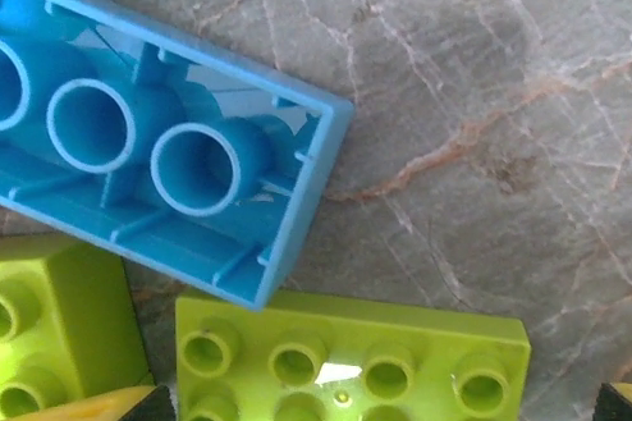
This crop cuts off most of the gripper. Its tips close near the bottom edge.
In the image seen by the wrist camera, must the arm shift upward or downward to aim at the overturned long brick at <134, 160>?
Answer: Up.
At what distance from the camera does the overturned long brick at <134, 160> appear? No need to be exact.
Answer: Approximately 7 centimeters.
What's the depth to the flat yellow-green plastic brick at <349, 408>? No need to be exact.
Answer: Approximately 9 centimeters.
